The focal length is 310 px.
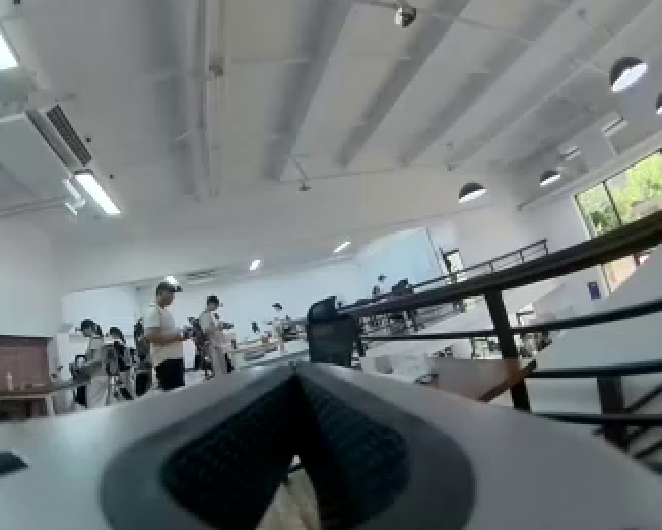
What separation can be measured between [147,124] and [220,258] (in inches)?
98.59

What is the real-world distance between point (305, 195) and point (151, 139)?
9.755 ft

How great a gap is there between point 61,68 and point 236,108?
1976 millimetres

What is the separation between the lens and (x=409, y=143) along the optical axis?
18.666 feet

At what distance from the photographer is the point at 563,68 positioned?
387.9cm

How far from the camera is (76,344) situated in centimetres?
399.8

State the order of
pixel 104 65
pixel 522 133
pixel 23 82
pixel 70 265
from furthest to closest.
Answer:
pixel 522 133 → pixel 70 265 → pixel 104 65 → pixel 23 82

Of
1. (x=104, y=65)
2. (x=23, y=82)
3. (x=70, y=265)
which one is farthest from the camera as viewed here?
(x=70, y=265)

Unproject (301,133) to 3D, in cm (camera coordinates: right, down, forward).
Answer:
(-41.4, -194.4, 421.7)

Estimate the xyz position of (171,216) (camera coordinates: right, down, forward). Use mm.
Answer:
(-2638, -759, 4604)

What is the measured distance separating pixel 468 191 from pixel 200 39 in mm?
4691

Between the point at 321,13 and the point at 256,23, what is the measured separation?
2.152ft

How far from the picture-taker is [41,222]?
3.49m

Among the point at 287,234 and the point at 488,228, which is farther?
the point at 488,228

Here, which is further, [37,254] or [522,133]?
[522,133]

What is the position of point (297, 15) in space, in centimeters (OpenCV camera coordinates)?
(-26.5, -233.0, 228.1)

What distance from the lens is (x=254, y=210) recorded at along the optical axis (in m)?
5.14

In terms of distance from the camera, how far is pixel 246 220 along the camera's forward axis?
5.06 metres

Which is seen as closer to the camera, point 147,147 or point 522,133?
point 147,147

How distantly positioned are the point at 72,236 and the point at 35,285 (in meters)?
1.06

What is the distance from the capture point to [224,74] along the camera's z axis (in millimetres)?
2433

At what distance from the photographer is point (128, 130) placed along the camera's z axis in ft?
9.10

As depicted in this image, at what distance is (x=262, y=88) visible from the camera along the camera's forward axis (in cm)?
309.5
